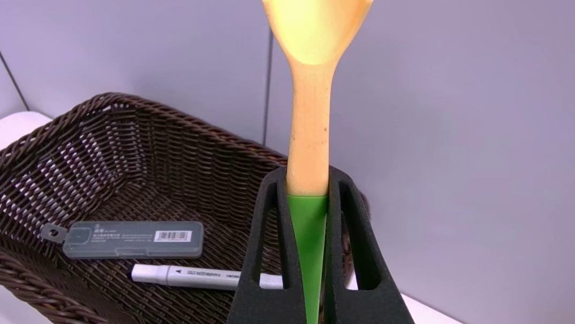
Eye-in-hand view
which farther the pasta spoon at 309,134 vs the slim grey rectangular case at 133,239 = The slim grey rectangular case.
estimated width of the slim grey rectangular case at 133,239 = 3.6 centimetres.
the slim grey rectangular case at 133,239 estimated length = 14.3 centimetres.
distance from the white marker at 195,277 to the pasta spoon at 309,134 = 24.4 centimetres.
